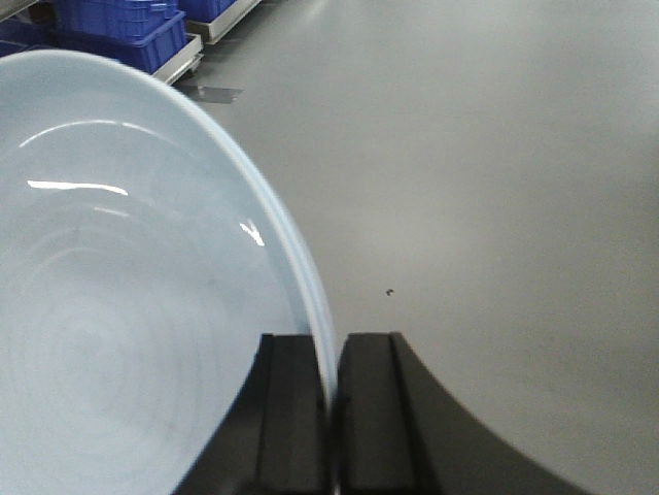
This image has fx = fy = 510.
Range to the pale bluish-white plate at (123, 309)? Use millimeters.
~147 mm
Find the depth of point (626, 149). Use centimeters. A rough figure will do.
~171 cm
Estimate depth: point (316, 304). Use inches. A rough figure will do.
~4 in
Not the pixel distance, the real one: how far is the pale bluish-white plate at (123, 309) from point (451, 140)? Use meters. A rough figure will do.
~1.76 m
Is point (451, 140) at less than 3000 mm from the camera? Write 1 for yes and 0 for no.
1
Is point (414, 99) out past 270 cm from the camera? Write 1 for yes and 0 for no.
0
